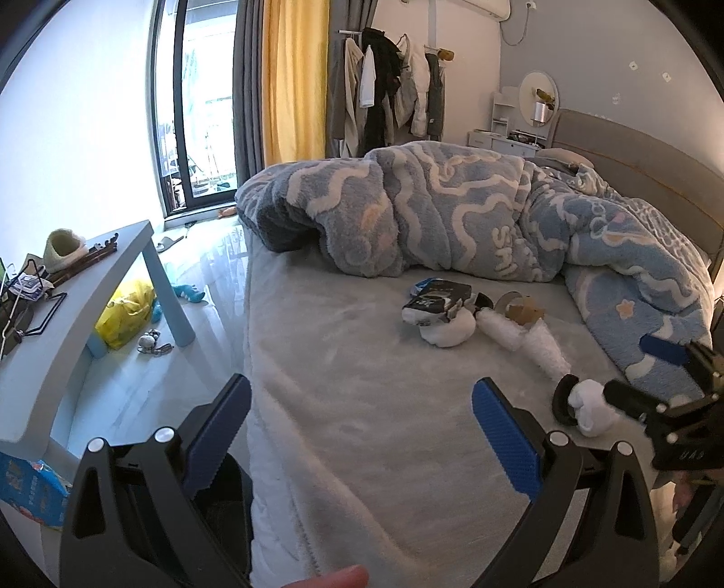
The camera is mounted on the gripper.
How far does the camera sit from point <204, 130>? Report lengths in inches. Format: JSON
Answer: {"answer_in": 64.4}
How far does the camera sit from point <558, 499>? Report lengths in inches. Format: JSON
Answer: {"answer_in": 1.5}
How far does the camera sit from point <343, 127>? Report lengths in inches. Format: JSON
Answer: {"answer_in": 59.2}
